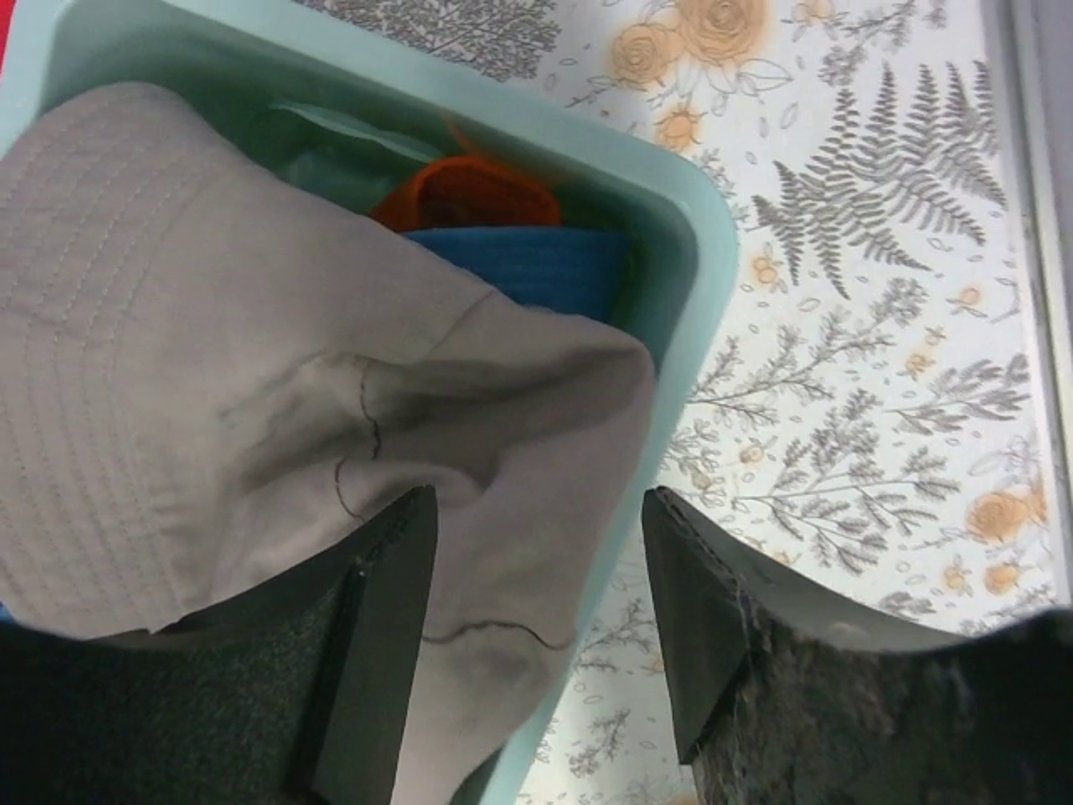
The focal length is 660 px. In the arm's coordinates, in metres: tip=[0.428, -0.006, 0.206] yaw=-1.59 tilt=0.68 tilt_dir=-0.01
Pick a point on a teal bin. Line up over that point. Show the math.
Teal bin: at (676, 292)
Spot straight below the gripper: (541, 454)
Gap right in the image ≈ 0.041 m
Gap up in the image ≈ 0.043 m
Image right, in the arm's axes = (cos(yaw), sin(yaw)) = (cos(-1.59), sin(-1.59)) = (-0.019, -1.000)
Image up, in the arm's axes = (-sin(yaw), cos(yaw)) = (1.000, -0.019)
Move = gap right * image right + gap up * image up = 0.041 * (-0.019, -1.000) + 0.043 * (1.000, -0.019) = (0.042, -0.042) m
Target = tip + move = (0.428, -0.006) + (0.042, -0.042) = (0.470, -0.048) m
Length of the move = sqrt(0.042^2 + (-0.042)^2) = 0.059 m
Already lined up (within 0.02 m)? 0.059 >= 0.02, so no
